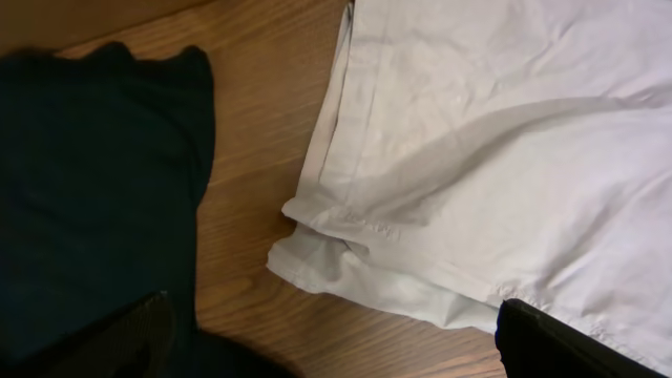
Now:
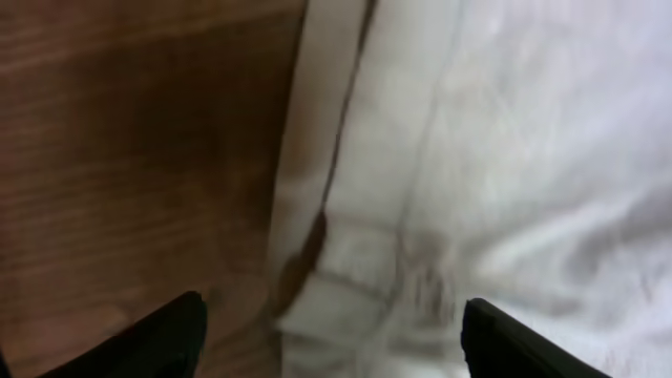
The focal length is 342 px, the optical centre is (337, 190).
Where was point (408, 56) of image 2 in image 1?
[362, 162]
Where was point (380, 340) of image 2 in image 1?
[368, 291]
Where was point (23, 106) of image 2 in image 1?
[222, 193]
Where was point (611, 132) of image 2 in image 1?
[450, 182]
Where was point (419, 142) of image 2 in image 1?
[371, 193]
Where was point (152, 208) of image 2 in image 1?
[265, 230]
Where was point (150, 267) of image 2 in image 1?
[262, 257]
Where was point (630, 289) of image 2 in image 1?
[486, 254]
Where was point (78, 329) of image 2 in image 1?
[227, 293]
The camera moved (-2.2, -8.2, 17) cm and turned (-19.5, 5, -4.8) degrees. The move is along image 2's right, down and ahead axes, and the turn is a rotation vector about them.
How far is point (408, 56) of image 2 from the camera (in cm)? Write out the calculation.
Match in image 1: (362, 162)
Lens distortion: small
With the camera's turn undone = (362, 162) rotated by (19.5, -5, 4.8) degrees = (340, 38)
Disparity in x = 340 - 408 = -68 px
Pixels from centre = 340 - 337 = 3 px
Depth = (focal length * move right - pixels from centre * move ahead) / disparity = (342 * (-2.2) - 3 * 17) / (-68) = (-752.4 - 51) / (-68) = -803.4 / (-68) = 11.8 cm
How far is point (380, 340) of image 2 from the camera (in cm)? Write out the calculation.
Match in image 1: (368, 291)
Lens distortion: small
With the camera's turn undone = (368, 291) rotated by (19.5, -5, 4.8) degrees = (334, 173)
Disparity in y = 173 - 340 = -167 px
Pixels from centre = 173 - 190 = -17 px
Depth = (focal length * move down - pixels from centre * move ahead) / disparity = (342 * (-8.2) - (-17) * 17) / (-167) = (-2804.4 - (-289)) / (-167) = -2515.4 / (-167) = 15.1 cm
